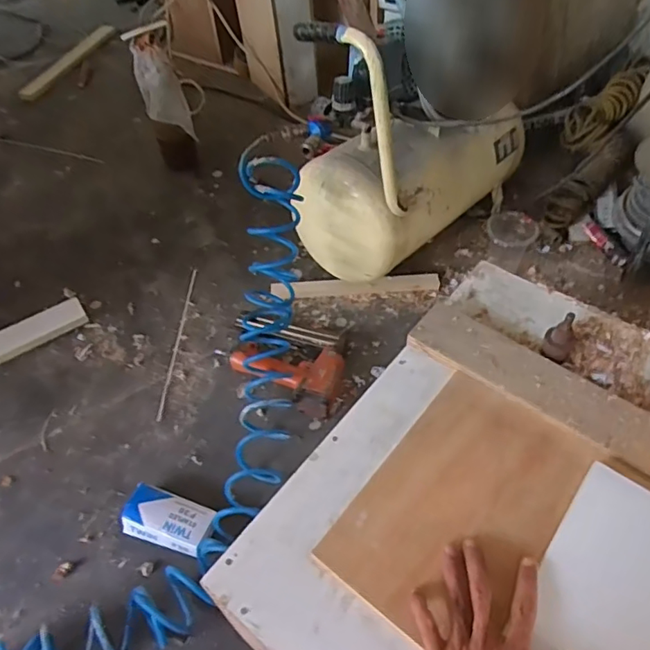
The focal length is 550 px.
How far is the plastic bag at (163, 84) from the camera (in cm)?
121.8
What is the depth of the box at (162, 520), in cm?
79.6
